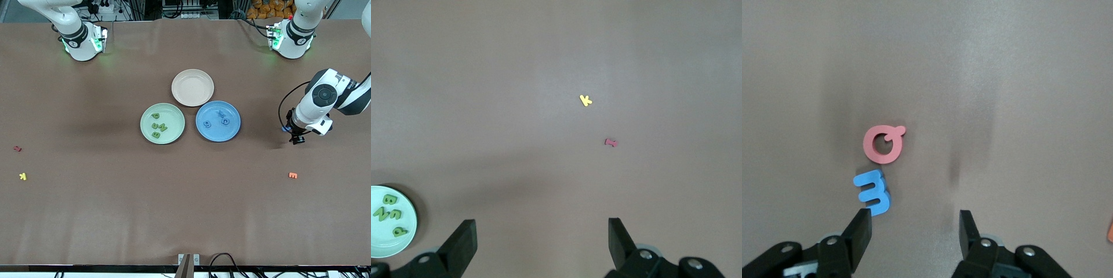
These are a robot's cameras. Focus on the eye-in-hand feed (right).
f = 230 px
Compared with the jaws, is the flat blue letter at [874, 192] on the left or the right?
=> left
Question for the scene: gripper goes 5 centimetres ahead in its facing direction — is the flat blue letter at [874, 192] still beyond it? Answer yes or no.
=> no
